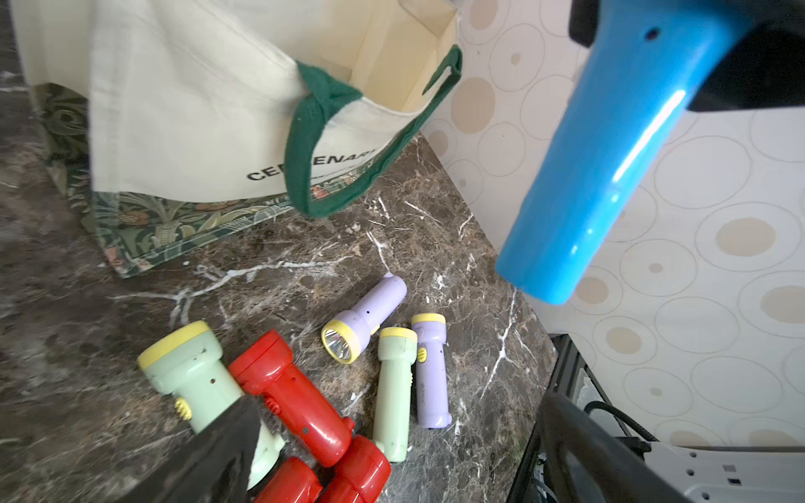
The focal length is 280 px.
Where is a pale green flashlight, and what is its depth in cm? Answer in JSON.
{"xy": [398, 339], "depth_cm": 31.6}
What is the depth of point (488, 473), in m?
0.365
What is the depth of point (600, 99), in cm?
8.6
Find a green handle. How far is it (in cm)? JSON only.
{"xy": [331, 95], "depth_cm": 13.4}
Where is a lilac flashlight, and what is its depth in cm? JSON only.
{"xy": [429, 325], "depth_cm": 35.3}
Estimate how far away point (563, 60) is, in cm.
50.0
